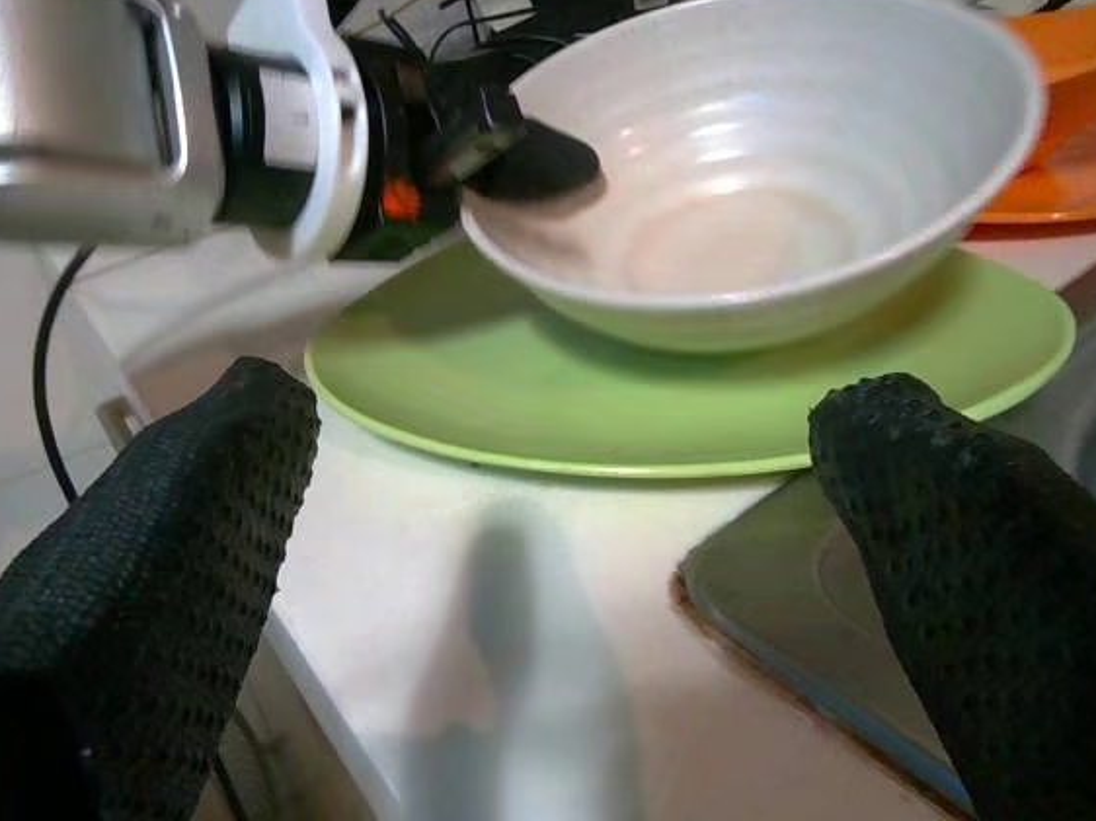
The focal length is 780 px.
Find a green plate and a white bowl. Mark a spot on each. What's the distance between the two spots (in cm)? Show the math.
Green plate: pixel (443, 361), depth ≈ 26.5 cm
White bowl: pixel (800, 139), depth ≈ 27.1 cm
Difference in the image plane ≈ 14.6 cm
Depth difference = 27.1 - 26.5 = 0.6 cm
Straight-line distance = √(difference in the image plane² + depth difference²) = √(14.6² + 0.6²) = 14.6 cm
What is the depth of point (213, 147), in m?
0.19
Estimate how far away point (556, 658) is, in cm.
16.0
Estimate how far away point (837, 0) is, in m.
0.25
